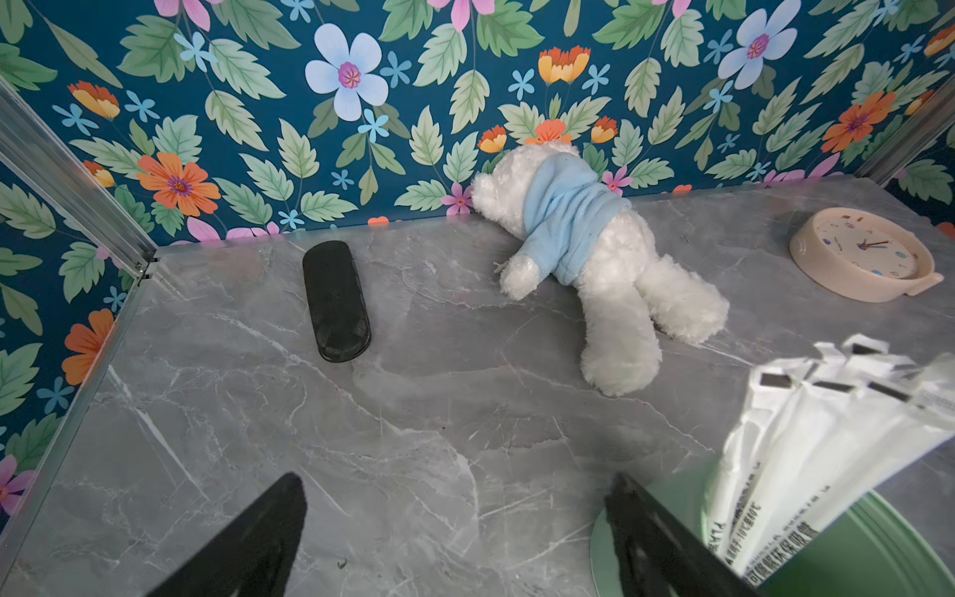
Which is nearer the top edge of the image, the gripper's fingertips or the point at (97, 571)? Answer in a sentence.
The gripper's fingertips are nearer the top of the image than the point at (97, 571).

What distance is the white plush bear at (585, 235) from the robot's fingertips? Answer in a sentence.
The straight-line distance between the gripper tips and the white plush bear at (585, 235) is 0.303 metres.

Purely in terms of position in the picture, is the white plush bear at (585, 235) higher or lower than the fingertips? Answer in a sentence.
The white plush bear at (585, 235) is higher in the picture.

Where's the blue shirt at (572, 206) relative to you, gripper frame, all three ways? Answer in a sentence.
I can touch the blue shirt at (572, 206) with my fingertips by moving 0.119 metres to the right, 0.011 metres up and 0.300 metres forward.

